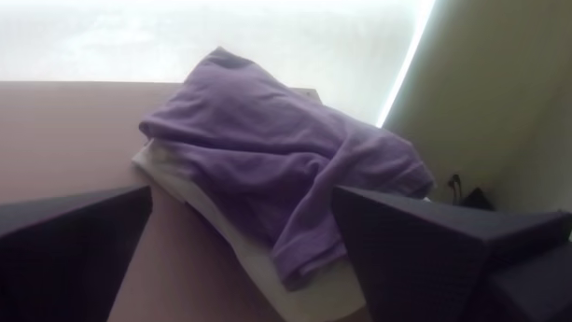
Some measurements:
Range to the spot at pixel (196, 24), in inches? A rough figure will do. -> Close to 24 in.
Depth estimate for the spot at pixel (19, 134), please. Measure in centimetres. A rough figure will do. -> Around 39 cm.
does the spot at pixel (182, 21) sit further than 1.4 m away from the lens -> no
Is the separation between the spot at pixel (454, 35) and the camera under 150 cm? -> yes
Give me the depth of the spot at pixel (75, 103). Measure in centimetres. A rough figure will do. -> Roughly 47 cm from the viewpoint.
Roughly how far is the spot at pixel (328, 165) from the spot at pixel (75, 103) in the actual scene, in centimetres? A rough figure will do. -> The distance is about 46 cm.
